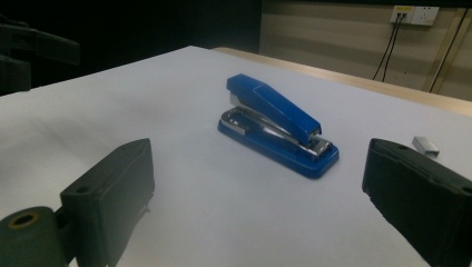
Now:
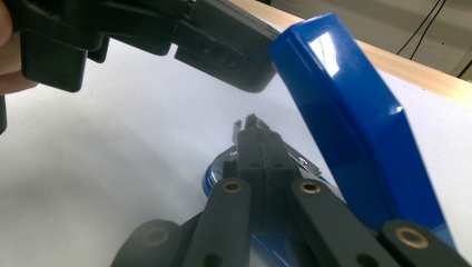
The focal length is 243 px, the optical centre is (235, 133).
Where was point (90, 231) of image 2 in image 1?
[166, 146]
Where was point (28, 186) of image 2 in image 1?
[130, 136]
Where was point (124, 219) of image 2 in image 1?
[180, 142]
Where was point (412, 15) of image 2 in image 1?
[374, 53]
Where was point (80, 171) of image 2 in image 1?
[154, 129]
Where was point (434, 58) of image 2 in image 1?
[402, 85]
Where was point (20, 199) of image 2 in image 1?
[129, 140]
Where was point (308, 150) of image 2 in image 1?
hidden
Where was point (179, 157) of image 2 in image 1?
[203, 120]
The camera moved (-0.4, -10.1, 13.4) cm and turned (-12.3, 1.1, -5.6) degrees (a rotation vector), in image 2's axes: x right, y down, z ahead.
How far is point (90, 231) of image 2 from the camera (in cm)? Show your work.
Match in image 1: (166, 146)
Lens distortion: small
With the camera's turn undone = (166, 146) rotated by (12.3, -1.1, 5.6) degrees = (161, 86)
Disparity in y = 86 − 231 = -145 px
Pixels from centre = 86 − 133 = -47 px
Depth = (focal length × move down − pixels from centre × move ahead) ÷ disparity = (243 × (-10.1) − (-47) × 13.4) ÷ (-145) = (-2454.3 − (-629.8)) ÷ (-145) = -1824.5 ÷ (-145) = 12.6 cm
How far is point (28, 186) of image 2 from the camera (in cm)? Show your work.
Match in image 1: (130, 136)
Lens distortion: small
With the camera's turn undone = (130, 136) rotated by (12.3, -1.1, 5.6) degrees = (124, 72)
Disparity in y = 72 − 186 = -114 px
Pixels from centre = 72 − 133 = -61 px
Depth = (focal length × move down − pixels from centre × move ahead) ÷ disparity = (243 × (-10.1) − (-61) × 13.4) ÷ (-114) = (-2454.3 − (-817.4)) ÷ (-114) = -1636.9 ÷ (-114) = 14.4 cm
